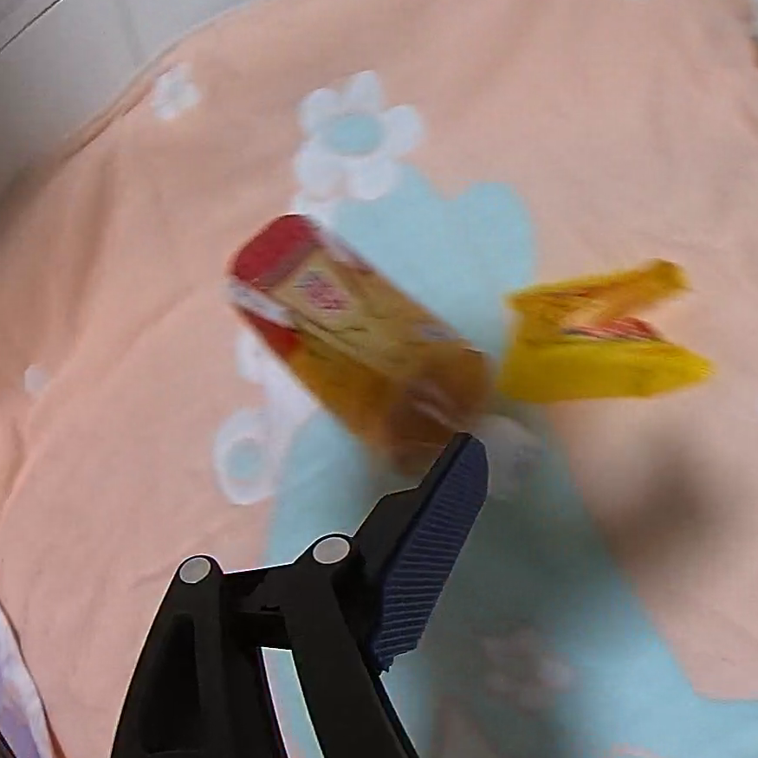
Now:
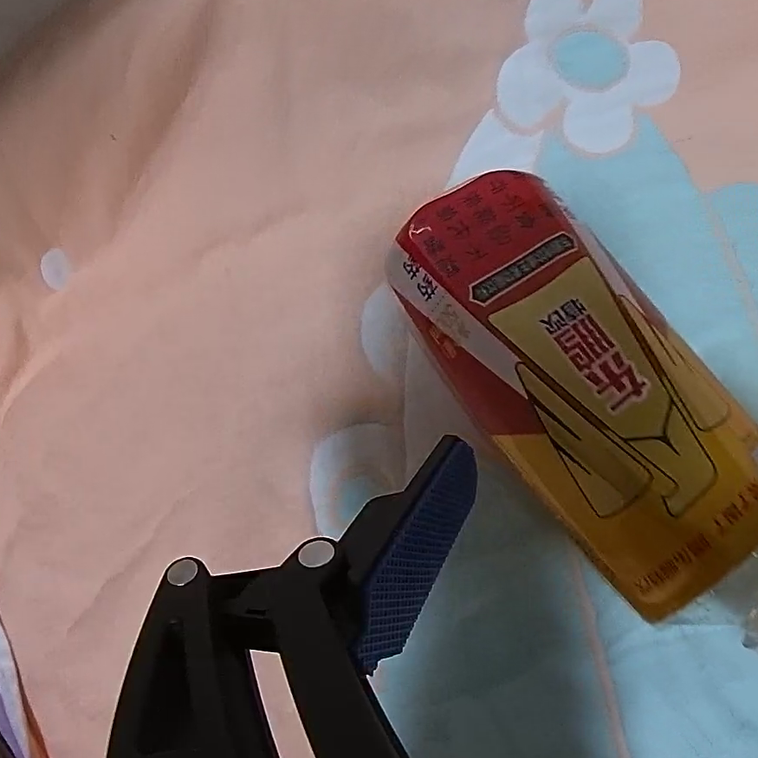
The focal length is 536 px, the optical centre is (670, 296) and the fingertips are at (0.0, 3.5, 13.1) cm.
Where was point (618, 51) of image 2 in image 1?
[374, 122]
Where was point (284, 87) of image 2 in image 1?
[161, 210]
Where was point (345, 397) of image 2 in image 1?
[229, 398]
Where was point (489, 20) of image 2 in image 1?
[277, 130]
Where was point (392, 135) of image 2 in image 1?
[236, 225]
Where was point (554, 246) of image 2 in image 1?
[305, 246]
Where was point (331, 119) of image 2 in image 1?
[195, 225]
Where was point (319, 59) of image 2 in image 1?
[177, 187]
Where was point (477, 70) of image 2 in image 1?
[278, 167]
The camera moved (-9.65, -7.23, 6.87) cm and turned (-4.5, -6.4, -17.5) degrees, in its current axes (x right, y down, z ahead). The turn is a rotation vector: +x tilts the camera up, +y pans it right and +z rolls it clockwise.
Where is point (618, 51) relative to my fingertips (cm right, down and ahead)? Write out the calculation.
Same point in image 1: (374, 122)
Lens distortion: too large to triangulate
Depth by eye ~ 26.1 cm
Right of the camera ~ -2.7 cm
Down from the camera ~ -12.9 cm
From the fingertips = (right, down, depth) - fingertips = (-2.7, -12.9, 26.1) - (0.0, 3.5, 13.1) = (-2.7, -16.4, 13.0) cm
Is that point where the fingertips would close? no
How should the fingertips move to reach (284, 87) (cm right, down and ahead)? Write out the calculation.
Same point in image 1: (161, 210)
Lens distortion: too large to triangulate
Depth by eye ~ 17.0 cm
Right of the camera ~ -16.4 cm
Down from the camera ~ -8.8 cm
From the fingertips = (right, down, depth) - fingertips = (-16.4, -8.8, 17.0) - (0.0, 3.5, 13.1) = (-16.4, -12.3, 3.9) cm
Is that point where the fingertips would close? no
